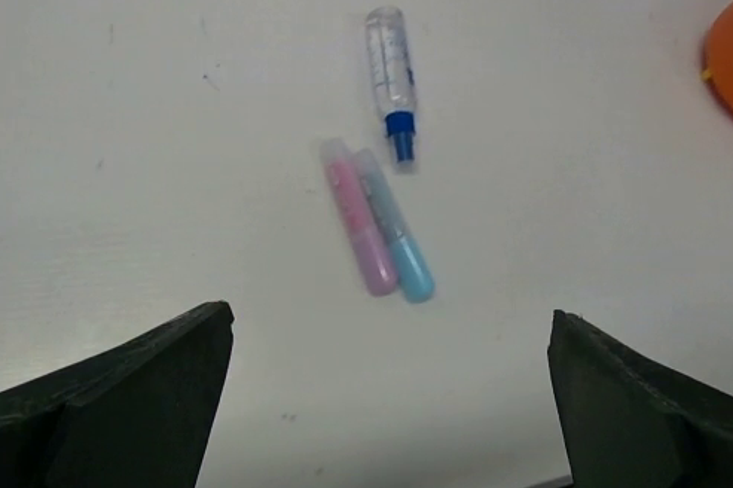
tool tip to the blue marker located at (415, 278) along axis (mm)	170
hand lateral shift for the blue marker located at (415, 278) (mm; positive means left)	-8
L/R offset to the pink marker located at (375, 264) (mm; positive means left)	+20
